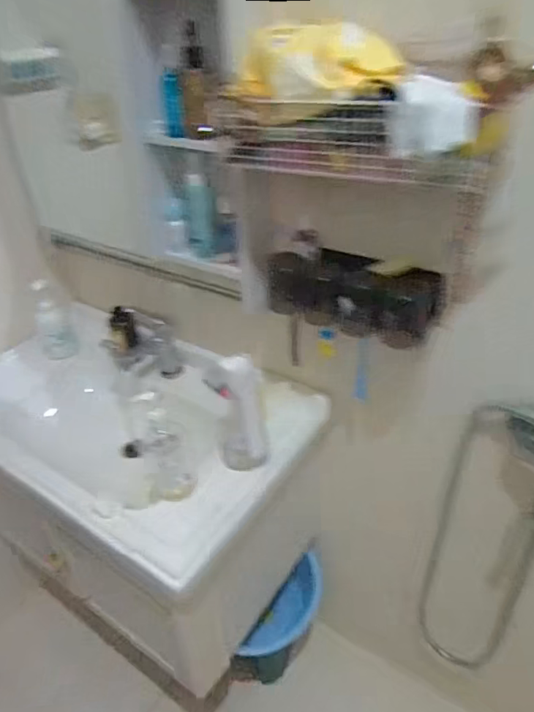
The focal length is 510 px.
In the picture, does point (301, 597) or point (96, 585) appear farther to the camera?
point (301, 597)

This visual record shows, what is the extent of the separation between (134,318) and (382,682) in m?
1.05

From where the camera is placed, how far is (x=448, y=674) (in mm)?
1212

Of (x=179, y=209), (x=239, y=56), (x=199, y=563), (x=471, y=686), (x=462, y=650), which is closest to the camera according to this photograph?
(x=239, y=56)

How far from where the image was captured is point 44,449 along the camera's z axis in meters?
1.17

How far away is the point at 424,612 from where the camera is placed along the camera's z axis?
1093 mm

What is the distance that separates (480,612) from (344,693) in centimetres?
45.3

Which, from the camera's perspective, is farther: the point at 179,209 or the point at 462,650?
the point at 462,650

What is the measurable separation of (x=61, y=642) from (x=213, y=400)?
31.34 inches

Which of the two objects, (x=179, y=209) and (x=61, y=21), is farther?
(x=61, y=21)

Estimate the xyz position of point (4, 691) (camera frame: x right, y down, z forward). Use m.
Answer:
(-0.656, 0.838, 1.263)

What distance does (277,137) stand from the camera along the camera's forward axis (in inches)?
25.40

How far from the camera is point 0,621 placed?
4.254ft

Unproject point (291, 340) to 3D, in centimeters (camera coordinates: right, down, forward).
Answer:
(4.5, -2.9, 92.8)

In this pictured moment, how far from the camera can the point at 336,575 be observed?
4.248ft

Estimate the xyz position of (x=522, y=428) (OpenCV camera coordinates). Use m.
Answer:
(0.398, 0.113, 0.787)

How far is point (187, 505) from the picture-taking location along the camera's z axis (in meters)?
0.87

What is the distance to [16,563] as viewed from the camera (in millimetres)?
1313

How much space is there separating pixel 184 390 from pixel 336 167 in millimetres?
688

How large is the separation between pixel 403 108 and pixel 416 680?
1.26m

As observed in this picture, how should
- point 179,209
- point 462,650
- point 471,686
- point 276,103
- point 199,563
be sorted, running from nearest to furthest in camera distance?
point 276,103, point 199,563, point 179,209, point 462,650, point 471,686

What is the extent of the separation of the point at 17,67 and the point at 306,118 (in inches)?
28.68

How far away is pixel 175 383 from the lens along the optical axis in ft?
3.85
